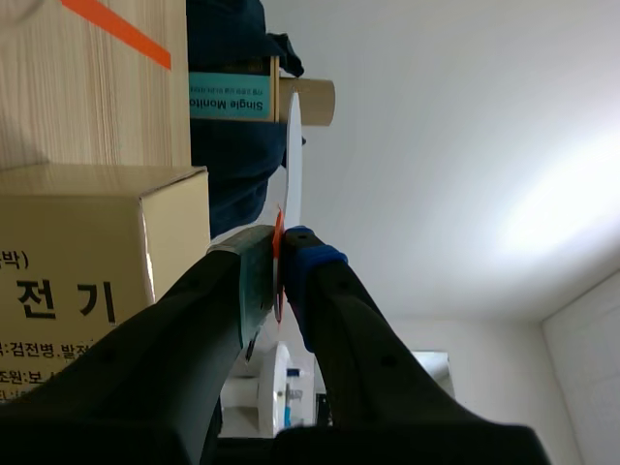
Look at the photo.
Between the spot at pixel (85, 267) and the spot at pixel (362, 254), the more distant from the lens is the spot at pixel (362, 254).
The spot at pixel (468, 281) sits 2.03 m from the camera.
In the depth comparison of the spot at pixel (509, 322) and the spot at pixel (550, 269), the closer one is the spot at pixel (550, 269).
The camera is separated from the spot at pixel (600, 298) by 1.94 m.
